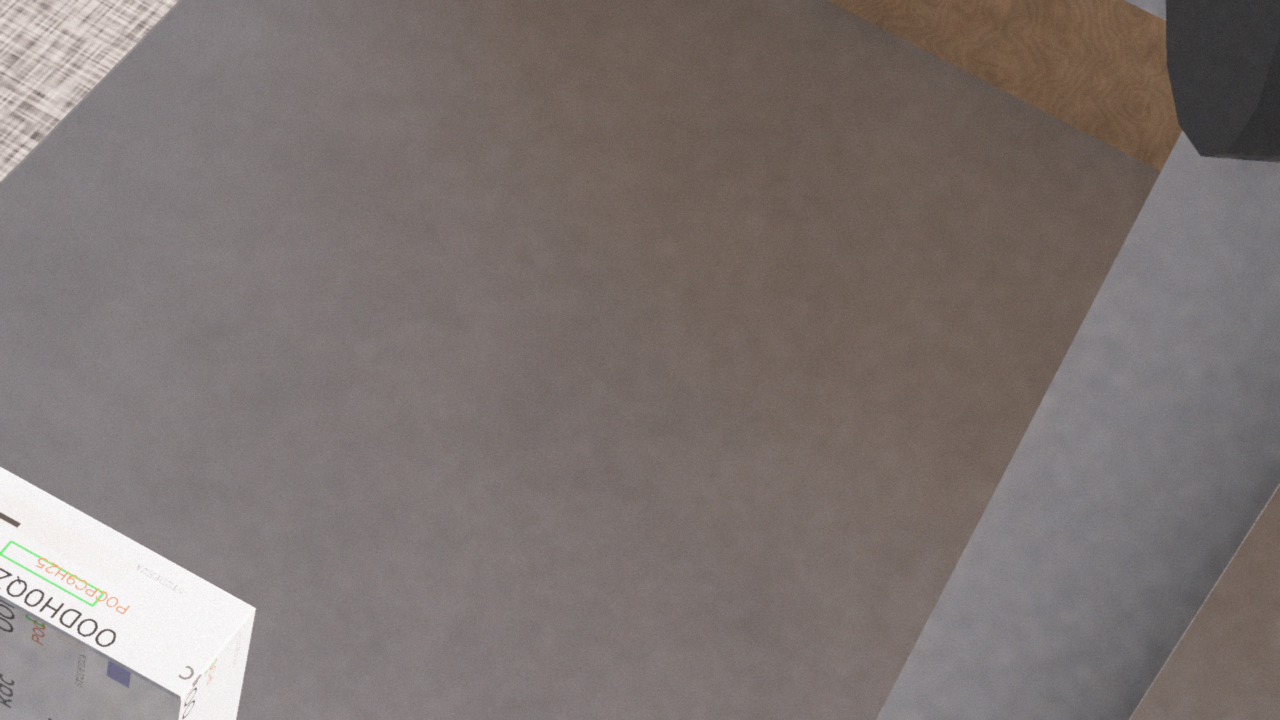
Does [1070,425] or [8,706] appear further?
[8,706]

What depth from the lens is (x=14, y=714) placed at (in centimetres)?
112.0

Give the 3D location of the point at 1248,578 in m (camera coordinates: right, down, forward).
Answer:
(0.218, 0.078, 1.413)

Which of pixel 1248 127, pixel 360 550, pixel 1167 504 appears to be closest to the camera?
pixel 1248 127

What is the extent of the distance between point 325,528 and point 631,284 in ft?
0.549

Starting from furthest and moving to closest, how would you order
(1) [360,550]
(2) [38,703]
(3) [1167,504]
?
(1) [360,550] → (2) [38,703] → (3) [1167,504]

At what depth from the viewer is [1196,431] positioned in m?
0.723

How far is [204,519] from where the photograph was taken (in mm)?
1346

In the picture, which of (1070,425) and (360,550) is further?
(360,550)

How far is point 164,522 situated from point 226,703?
0.229 m

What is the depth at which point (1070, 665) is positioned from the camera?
79.8cm

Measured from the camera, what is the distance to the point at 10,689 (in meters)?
1.113

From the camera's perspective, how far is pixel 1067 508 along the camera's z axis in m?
0.761

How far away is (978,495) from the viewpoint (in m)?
1.415

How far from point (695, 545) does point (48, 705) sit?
328 millimetres

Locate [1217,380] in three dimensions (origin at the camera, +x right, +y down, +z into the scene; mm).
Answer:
(104, 4, 709)

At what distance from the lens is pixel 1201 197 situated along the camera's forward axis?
2.241 feet

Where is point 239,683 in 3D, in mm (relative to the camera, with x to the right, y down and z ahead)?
(-114, 92, 1123)

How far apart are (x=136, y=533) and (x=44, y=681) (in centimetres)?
23.7

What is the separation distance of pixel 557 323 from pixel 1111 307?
2.349ft

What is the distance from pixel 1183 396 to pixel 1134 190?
82.2 cm

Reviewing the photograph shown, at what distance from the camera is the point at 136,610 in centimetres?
109.0
